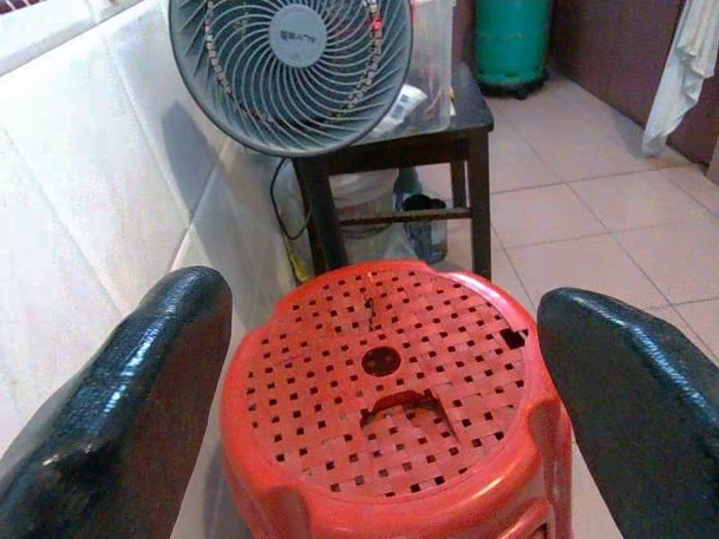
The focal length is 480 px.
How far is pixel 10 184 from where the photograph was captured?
300mm

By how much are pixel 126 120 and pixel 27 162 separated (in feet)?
0.52

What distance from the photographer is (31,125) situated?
0.33 meters

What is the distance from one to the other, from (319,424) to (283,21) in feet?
1.22

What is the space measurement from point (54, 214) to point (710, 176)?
56.14 inches

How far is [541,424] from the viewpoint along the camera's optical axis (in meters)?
0.36

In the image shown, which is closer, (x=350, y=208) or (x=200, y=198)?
(x=200, y=198)

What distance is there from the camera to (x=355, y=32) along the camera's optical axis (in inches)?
18.89

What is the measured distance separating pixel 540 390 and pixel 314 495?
0.18 m

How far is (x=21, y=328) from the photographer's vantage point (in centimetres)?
29.4

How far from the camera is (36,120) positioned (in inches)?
13.03

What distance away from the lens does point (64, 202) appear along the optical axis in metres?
0.35

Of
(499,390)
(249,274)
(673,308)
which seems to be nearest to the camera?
(499,390)

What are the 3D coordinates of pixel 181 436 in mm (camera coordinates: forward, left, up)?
(77, 29, -27)

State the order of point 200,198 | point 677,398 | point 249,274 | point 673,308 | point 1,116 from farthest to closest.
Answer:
1. point 673,308
2. point 249,274
3. point 200,198
4. point 1,116
5. point 677,398

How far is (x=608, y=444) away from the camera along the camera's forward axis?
3.16 inches

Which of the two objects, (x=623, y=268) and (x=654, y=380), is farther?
(x=623, y=268)

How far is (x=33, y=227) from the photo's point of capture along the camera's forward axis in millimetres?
315

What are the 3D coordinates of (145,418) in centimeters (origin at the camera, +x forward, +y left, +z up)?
(6.3, 2.8, -2.0)

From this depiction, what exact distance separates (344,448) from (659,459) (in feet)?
1.02

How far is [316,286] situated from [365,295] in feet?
0.18

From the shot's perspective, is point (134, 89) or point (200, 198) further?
point (200, 198)

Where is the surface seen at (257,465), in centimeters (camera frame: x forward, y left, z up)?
(35.5, 7.5, -14.5)
